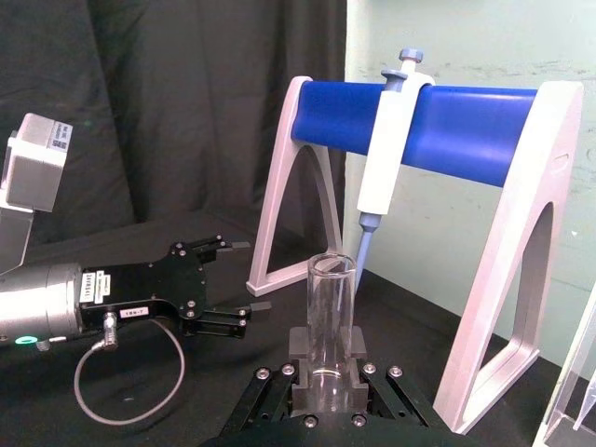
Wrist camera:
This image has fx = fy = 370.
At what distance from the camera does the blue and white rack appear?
Depth: 24.4 centimeters.

